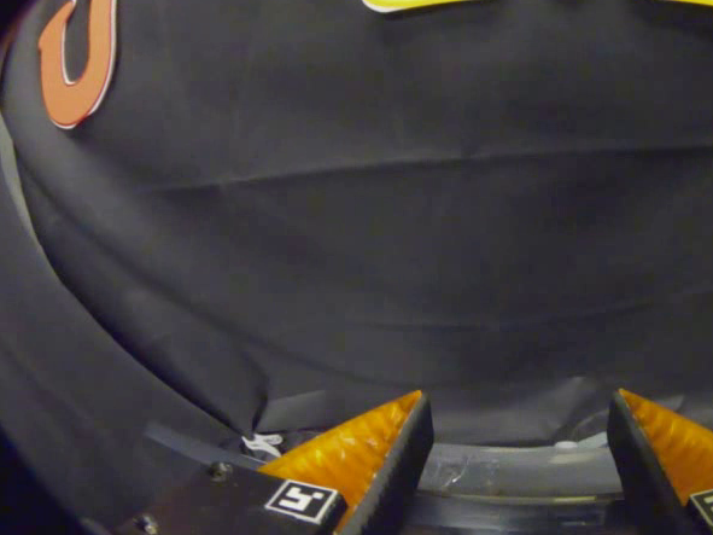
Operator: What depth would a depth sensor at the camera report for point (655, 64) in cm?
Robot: About 20.3 cm
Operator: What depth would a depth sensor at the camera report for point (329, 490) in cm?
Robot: About 8.8 cm
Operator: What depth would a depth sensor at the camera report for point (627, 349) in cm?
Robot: About 36.3 cm
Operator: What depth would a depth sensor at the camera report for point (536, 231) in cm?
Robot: About 34.9 cm
